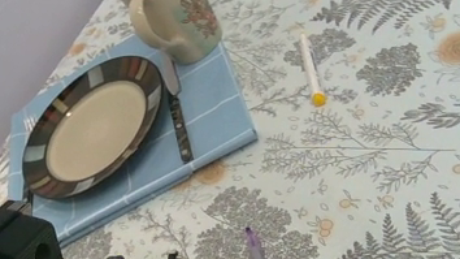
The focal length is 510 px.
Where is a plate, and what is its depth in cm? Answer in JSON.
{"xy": [96, 122], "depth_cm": 66.9}
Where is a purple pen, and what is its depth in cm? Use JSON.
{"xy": [255, 251], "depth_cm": 43.8}
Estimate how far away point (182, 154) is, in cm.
55.1
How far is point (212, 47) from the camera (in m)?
0.632
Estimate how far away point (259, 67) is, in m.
0.575
